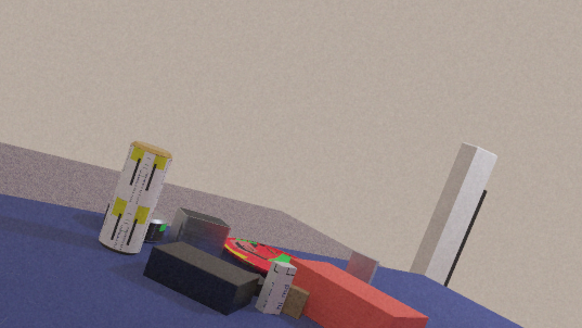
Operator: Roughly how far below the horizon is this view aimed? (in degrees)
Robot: approx. 3 degrees
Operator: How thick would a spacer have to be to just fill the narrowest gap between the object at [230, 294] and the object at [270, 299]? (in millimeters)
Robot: approx. 8 millimetres
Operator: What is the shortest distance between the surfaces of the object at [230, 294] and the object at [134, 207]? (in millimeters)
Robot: approx. 41 millimetres
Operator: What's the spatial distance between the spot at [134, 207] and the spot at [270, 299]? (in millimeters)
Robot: approx. 195 millimetres
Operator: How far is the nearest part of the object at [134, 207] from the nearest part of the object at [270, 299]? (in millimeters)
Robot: approx. 160 millimetres
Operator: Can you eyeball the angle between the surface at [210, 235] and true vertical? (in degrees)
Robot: approx. 0 degrees
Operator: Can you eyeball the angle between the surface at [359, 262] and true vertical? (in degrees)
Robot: approx. 0 degrees
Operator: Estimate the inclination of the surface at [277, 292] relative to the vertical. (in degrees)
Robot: approx. 0 degrees
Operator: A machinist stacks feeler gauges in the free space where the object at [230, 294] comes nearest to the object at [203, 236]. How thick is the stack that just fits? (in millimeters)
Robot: approx. 113 millimetres
